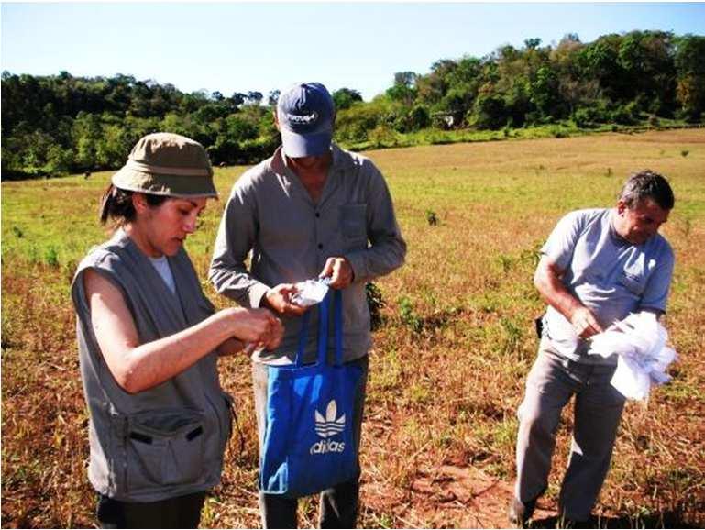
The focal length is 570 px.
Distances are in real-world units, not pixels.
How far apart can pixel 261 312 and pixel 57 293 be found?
7649mm

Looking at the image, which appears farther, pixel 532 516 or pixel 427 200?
pixel 427 200

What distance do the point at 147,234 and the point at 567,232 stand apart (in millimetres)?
2329

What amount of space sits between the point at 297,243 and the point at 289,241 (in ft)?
0.13

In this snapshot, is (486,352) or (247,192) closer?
(247,192)

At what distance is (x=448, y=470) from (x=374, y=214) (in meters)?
2.06

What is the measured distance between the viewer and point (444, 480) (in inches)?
150

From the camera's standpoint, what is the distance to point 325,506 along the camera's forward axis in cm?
280

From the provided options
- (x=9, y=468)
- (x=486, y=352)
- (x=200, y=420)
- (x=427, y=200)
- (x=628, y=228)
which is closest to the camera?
(x=200, y=420)

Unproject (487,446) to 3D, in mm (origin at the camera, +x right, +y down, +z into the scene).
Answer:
(985, 1323, 4188)

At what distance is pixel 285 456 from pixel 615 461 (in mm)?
2702

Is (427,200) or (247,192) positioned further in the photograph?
(427,200)

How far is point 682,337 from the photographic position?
255 inches

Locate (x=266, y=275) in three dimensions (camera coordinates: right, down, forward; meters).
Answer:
(-0.41, 0.05, 2.73)

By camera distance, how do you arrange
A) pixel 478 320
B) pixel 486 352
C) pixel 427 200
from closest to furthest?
1. pixel 486 352
2. pixel 478 320
3. pixel 427 200

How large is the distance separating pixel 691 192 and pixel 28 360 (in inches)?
926

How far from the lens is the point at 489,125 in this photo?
226 ft

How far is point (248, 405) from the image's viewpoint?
186 inches

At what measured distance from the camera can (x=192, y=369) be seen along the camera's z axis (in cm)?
192

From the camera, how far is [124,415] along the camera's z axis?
175cm

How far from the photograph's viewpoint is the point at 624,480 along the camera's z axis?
3.78 metres

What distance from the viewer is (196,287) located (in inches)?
81.5

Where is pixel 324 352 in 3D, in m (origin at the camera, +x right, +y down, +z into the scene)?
(-0.12, 0.37, 2.45)
